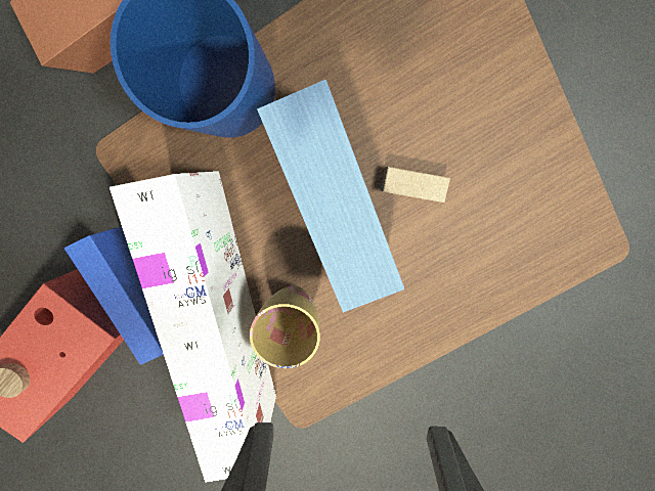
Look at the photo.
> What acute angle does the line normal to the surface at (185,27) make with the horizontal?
Roughly 1 degree
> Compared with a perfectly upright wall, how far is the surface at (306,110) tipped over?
Roughly 90 degrees
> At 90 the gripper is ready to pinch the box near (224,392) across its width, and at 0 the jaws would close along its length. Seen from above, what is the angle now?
Roughly 78 degrees
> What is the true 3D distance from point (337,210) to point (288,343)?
Roughly 14.7 cm
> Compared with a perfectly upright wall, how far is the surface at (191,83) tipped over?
Roughly 90 degrees
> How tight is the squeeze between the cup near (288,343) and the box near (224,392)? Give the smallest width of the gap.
Roughly 1.3 cm
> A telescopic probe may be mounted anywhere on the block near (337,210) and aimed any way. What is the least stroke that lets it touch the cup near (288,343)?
Roughly 2.6 cm
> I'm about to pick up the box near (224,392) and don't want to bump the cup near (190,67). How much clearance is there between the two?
Roughly 3.1 cm
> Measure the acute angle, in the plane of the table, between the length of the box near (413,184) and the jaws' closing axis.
Roughly 9 degrees
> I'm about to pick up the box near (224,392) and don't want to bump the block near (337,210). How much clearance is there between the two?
Roughly 6.8 cm
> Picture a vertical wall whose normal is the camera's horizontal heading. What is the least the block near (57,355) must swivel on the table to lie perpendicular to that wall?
Roughly 43 degrees
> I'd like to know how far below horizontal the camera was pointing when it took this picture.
Roughly 77 degrees
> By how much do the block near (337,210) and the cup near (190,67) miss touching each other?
Roughly 0.8 cm
